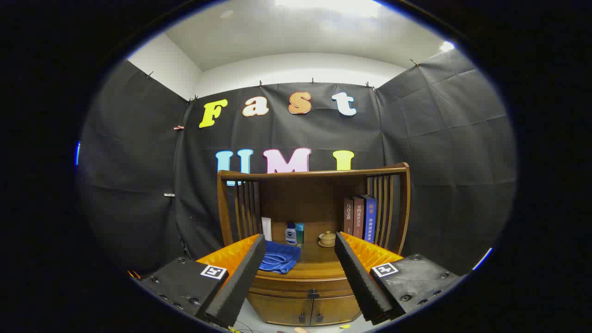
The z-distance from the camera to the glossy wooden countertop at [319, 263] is 18 inches.
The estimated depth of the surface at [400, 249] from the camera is 13 inches.
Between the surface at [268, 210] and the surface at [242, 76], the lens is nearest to the surface at [268, 210].
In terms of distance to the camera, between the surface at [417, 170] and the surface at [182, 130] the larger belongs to the surface at [182, 130].
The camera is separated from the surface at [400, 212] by 15 inches.
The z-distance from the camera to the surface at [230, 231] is 16 inches.
